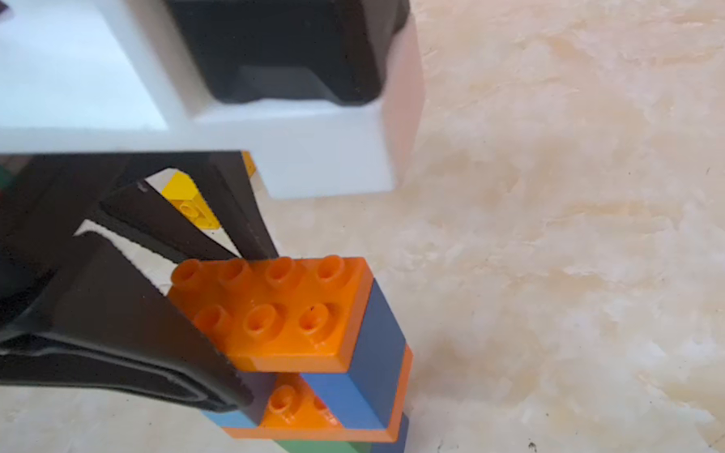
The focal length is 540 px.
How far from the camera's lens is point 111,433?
0.36m

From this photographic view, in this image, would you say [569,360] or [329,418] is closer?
[329,418]

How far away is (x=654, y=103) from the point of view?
350 mm

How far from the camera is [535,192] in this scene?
34.3cm

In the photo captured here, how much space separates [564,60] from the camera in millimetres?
413

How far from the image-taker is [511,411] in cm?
26.7

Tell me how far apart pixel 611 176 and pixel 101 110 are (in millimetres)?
304

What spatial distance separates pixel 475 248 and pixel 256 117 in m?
0.26

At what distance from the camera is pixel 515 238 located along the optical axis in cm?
32.8

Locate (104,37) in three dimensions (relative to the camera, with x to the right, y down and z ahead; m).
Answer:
(-0.042, -0.030, 0.105)

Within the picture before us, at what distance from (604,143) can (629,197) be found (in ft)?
0.16

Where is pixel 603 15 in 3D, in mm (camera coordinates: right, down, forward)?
(210, -172, 431)

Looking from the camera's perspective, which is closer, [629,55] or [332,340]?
[332,340]

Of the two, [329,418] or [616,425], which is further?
[616,425]

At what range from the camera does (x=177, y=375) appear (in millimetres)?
163

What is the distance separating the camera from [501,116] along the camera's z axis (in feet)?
1.31

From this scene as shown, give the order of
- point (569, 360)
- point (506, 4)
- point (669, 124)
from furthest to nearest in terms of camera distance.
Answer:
1. point (506, 4)
2. point (669, 124)
3. point (569, 360)

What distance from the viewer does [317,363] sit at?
0.17m

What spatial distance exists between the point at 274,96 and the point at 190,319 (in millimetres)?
101

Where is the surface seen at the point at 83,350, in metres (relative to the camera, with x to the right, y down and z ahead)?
(-0.062, 0.027, 0.152)

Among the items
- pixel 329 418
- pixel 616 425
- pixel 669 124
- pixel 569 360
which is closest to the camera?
pixel 329 418

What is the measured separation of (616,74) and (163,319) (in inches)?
14.09

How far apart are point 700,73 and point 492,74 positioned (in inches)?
6.41
